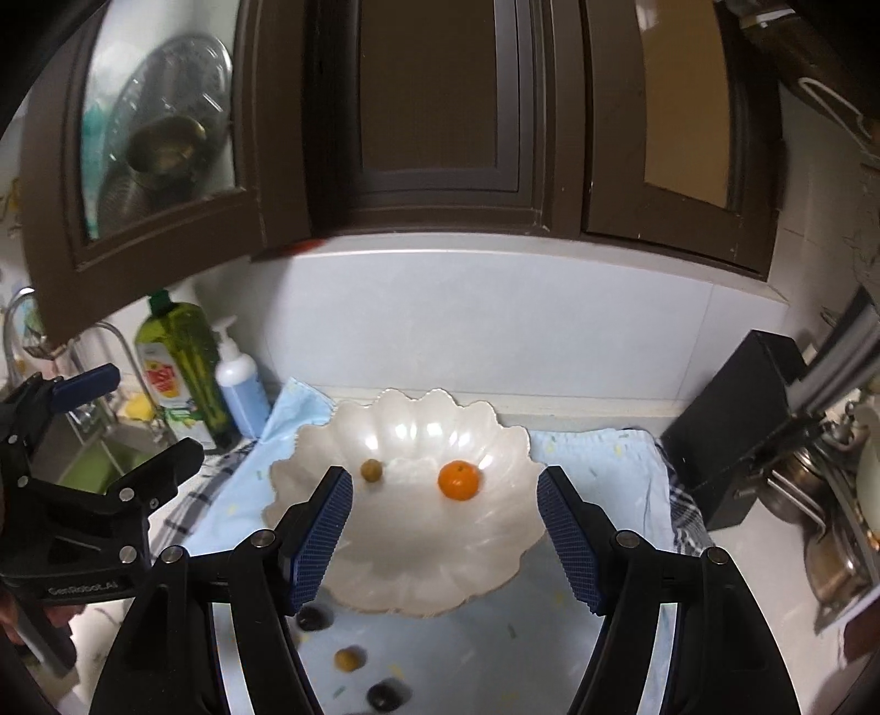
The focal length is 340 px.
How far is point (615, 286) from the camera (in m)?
0.343
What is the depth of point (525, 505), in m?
0.314
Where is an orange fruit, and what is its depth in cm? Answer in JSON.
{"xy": [460, 477], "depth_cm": 35.2}
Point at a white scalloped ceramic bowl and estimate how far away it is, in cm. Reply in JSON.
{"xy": [413, 552], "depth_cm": 30.9}
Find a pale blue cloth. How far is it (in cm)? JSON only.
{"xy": [523, 639], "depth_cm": 23.0}
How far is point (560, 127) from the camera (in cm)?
30.2
